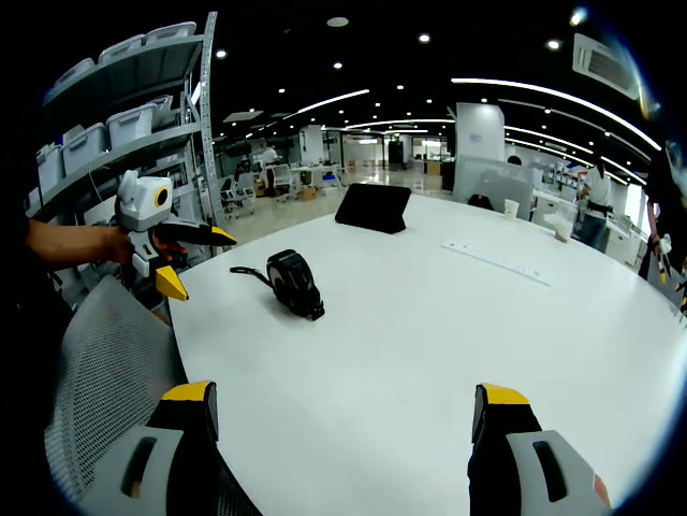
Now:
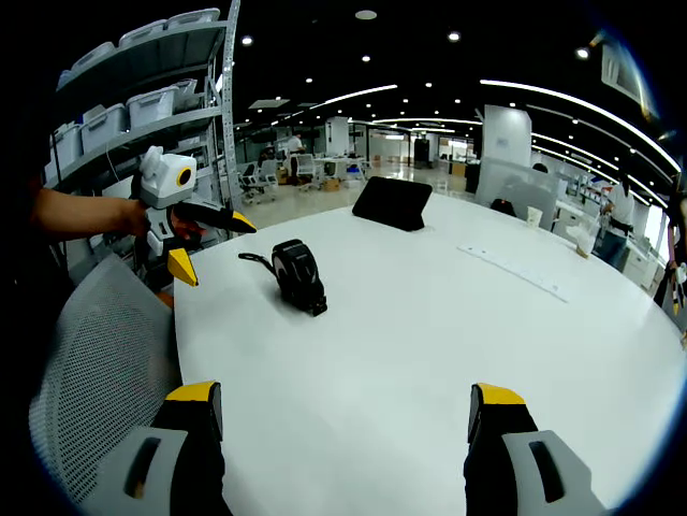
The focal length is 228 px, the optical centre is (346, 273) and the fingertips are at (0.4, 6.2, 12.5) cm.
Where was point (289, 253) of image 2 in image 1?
[284, 262]
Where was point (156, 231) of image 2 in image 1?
[140, 253]
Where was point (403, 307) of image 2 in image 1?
[395, 306]
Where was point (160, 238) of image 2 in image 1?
[145, 258]
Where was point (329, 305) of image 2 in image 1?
[325, 310]
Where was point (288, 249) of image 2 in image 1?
[283, 259]
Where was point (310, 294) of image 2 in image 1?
[307, 300]
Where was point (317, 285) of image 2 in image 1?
[313, 291]
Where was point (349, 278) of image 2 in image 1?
[341, 284]
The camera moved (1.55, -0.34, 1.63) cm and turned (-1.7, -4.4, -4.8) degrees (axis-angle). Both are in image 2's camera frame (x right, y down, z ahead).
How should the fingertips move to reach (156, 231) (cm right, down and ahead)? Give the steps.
Same point in image 1: (140, 253)
Lens distortion: too large to triangulate
Estimated depth ≈ 19.1 cm
Right of the camera ≈ -22.0 cm
Down from the camera ≈ -4.8 cm
From the fingertips = (right, down, depth) - fingertips = (-22.0, -4.8, 19.1) - (0.4, 6.2, 12.5) = (-22.4, -11.0, 6.6) cm
Is that point where the fingertips would close? no
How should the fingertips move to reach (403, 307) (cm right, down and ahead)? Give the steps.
Same point in image 1: (395, 306)
Lens distortion: small
With the camera's turn undone = (395, 306) rotated by (1.7, 4.4, 4.8) degrees = (411, 304)
Shift in x = 411 - 403 = 8 px, too small to triangulate
Estimated depth ≈ 31.8 cm
Right of the camera ≈ 8.1 cm
Down from the camera ≈ 4.9 cm
From the fingertips = (right, down, depth) - fingertips = (8.1, 4.9, 31.8) - (0.4, 6.2, 12.5) = (7.7, -1.3, 19.3) cm
Is that point where the fingertips would close? no
